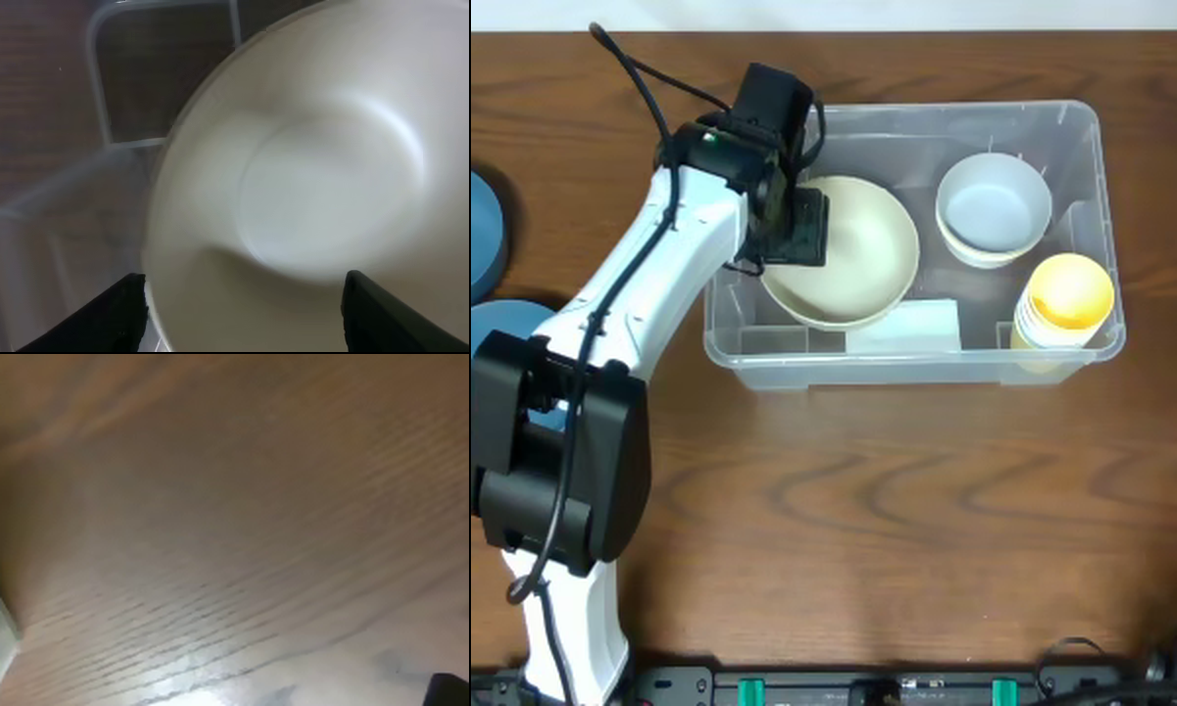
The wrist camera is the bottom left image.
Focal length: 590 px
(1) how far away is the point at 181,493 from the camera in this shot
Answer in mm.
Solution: Somewhere near 328 millimeters.
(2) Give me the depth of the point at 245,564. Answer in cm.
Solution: 33.7 centimeters or so.
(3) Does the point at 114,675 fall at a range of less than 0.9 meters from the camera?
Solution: Yes.
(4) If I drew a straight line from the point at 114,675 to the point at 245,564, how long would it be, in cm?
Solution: Somewhere around 10.5 centimeters.
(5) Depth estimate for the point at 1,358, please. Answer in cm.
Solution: The camera is 31.1 centimeters from the point at 1,358.
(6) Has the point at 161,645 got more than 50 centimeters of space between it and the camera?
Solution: No.
